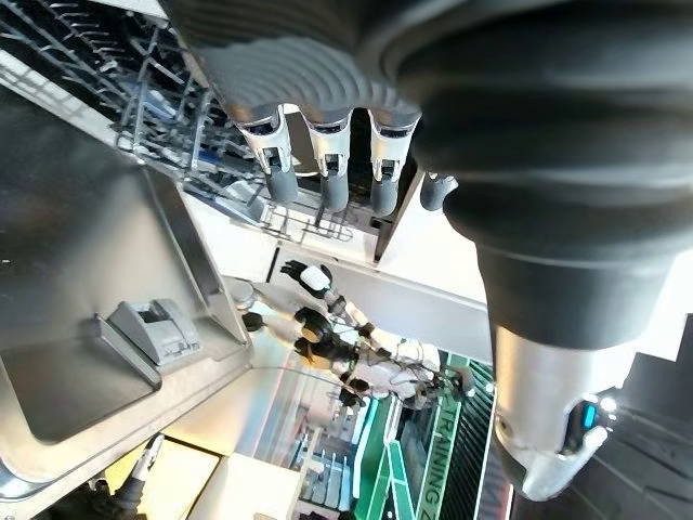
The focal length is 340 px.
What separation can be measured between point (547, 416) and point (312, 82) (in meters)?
0.13

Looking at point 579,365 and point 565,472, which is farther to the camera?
point 565,472

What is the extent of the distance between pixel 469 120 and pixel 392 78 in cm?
2.1

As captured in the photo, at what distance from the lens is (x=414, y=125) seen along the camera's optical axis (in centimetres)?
14.3

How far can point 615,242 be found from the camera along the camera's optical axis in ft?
0.23

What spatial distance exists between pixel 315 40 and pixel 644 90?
0.200 ft

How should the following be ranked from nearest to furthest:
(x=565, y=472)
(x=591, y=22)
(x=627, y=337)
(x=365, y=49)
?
(x=591, y=22) < (x=365, y=49) < (x=627, y=337) < (x=565, y=472)

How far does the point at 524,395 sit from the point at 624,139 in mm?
89

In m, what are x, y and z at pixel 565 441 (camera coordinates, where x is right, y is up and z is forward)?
(0.079, -0.060, 0.127)

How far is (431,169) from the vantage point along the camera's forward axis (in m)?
0.08

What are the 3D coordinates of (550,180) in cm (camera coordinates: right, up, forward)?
(3.7, 1.9, 6.4)

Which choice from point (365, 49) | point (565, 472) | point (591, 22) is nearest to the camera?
point (591, 22)

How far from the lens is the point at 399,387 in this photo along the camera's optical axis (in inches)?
51.15

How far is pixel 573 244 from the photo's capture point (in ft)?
0.23

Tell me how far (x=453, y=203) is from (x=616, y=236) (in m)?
0.04

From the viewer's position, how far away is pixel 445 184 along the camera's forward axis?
6.71 inches

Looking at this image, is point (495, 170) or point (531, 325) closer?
point (495, 170)

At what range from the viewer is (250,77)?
0.301 ft

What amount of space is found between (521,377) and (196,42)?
5.23 inches

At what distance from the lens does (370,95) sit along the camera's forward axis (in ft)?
0.30

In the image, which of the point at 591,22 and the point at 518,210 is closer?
the point at 591,22

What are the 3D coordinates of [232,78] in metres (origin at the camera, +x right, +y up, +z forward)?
(-0.033, 0.055, 0.093)

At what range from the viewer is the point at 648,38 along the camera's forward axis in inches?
1.77
